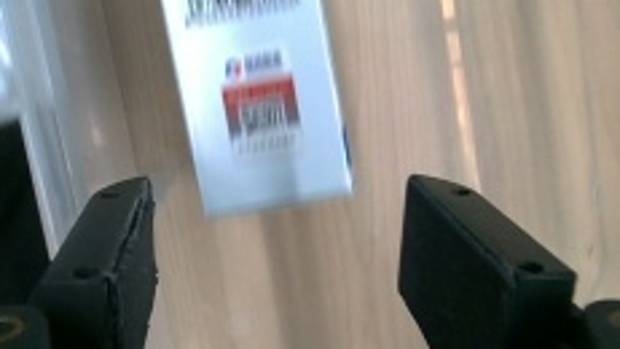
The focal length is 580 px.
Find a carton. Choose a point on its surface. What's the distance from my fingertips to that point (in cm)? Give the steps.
Where the fingertips would meet: pixel (275, 224), depth ≈ 11.2 cm
Carton: pixel (240, 20), depth ≈ 12.8 cm
Forward = object depth - fingertip depth = 12.8 - 11.2 = 1.6 cm
Right of the fingertips ≈ -0.6 cm
Down from the fingertips ≈ -4.4 cm
Distance = √(forward² + right² + down²) = √(1.6² + (-0.6)² + (-4.4)²) = 4.7 cm
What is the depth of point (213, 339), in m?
0.230
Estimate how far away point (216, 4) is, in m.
0.127
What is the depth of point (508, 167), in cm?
22.6
